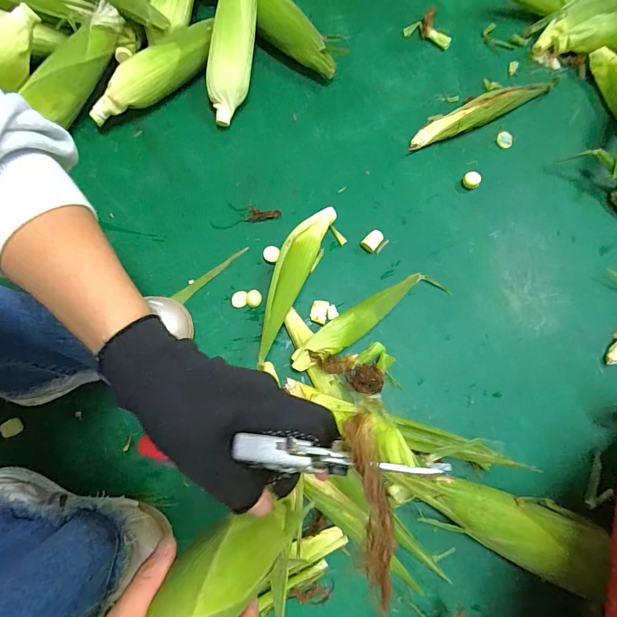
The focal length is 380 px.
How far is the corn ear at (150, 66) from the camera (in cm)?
59.4
